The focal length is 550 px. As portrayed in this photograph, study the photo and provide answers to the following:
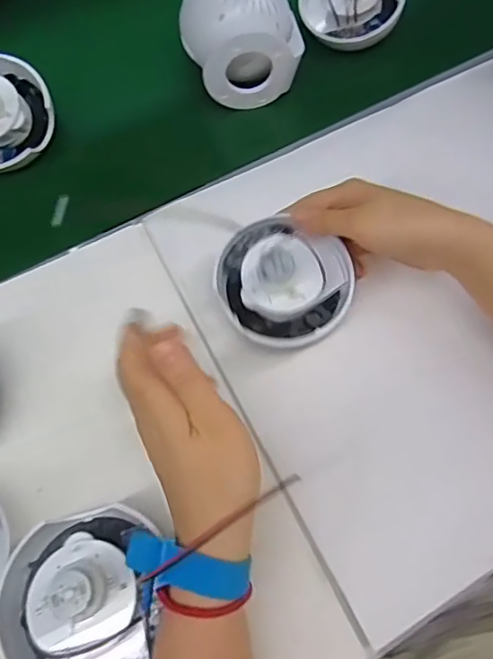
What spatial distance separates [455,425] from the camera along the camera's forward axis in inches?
17.33

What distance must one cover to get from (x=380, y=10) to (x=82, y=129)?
340 millimetres

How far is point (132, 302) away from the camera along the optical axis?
1.541 ft

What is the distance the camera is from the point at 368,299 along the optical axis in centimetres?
46.2

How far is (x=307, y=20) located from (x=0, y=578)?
0.562m

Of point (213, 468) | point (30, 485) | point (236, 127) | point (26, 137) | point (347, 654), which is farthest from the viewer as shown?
point (236, 127)

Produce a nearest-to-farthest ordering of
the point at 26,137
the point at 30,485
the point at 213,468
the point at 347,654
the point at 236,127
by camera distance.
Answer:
the point at 213,468, the point at 347,654, the point at 30,485, the point at 26,137, the point at 236,127

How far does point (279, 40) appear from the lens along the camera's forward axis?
0.484m

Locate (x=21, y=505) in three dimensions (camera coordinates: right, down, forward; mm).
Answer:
(-159, 123, 415)

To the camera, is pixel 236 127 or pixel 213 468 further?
pixel 236 127

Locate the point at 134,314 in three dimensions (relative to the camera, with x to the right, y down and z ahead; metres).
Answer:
(-0.076, -0.012, 0.384)

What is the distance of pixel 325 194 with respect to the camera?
16.82 inches

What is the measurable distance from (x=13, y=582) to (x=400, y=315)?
0.333 m

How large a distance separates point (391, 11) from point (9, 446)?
53.6 centimetres

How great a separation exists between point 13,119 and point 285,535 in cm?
41.6

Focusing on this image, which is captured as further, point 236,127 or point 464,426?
point 236,127

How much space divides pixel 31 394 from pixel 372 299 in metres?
0.281

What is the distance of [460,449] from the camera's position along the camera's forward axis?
1.440 feet

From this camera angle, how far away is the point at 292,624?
38.6 centimetres

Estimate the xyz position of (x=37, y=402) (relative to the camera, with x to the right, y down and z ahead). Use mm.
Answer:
(-159, 54, 438)

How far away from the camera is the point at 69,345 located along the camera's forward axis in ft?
1.478

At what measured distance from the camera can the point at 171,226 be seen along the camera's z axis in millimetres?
488
